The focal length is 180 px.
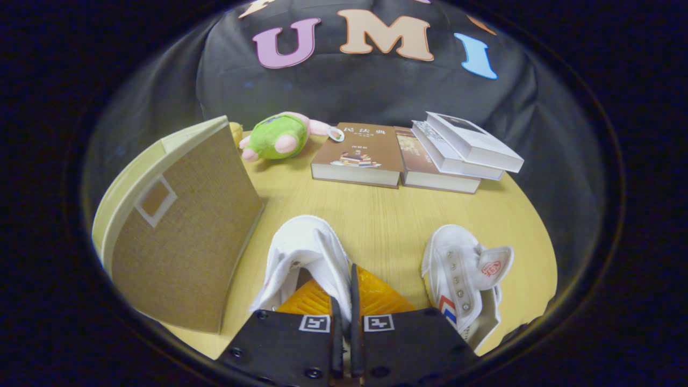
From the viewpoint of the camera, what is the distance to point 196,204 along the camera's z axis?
12.1 cm

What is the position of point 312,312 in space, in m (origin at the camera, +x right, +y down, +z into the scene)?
(-0.019, 0.070, 0.076)

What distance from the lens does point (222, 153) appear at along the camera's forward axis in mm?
153

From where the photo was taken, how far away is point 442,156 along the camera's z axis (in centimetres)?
26.8

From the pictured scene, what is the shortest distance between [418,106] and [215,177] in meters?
0.681

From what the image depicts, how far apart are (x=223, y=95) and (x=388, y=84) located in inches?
28.66

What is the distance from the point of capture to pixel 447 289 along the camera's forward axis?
0.123 meters

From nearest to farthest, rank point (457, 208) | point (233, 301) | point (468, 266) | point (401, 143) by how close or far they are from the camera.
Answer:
point (468, 266) < point (233, 301) < point (457, 208) < point (401, 143)

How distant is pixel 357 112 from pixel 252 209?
58.6 cm

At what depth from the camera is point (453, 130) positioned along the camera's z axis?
285 millimetres

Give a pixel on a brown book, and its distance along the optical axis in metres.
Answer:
(360, 152), 0.327 metres

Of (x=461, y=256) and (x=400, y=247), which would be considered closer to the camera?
(x=461, y=256)

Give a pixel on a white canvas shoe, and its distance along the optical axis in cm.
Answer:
[304, 252], 11.5 cm

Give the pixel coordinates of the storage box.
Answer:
(182, 231)

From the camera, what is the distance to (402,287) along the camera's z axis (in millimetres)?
175

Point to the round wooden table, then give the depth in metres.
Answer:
(377, 215), 0.257 metres

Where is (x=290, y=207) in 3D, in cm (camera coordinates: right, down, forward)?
(-8.9, 1.2, 26.6)

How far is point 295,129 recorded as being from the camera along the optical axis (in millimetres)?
320

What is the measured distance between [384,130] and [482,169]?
0.885 ft

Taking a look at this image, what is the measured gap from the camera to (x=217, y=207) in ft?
0.505

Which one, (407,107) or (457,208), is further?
(407,107)
